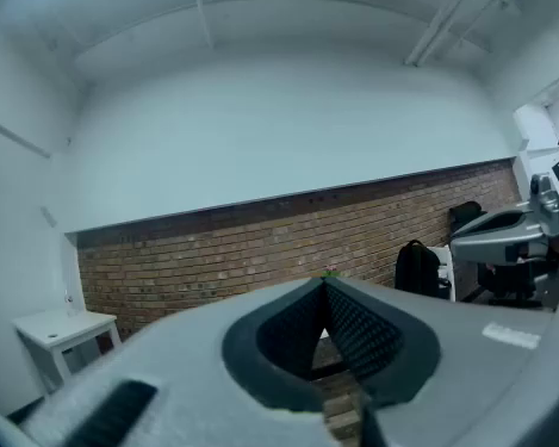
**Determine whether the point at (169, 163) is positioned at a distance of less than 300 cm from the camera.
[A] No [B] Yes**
[B] Yes

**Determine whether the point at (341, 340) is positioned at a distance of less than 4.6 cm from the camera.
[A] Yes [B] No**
[B] No

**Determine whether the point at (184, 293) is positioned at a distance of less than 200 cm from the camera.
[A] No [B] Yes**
[B] Yes

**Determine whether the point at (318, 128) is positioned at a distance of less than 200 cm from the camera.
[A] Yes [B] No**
[A] Yes

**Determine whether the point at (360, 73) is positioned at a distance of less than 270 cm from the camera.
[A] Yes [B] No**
[A] Yes

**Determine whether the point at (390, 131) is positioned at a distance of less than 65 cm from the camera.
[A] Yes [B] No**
[B] No

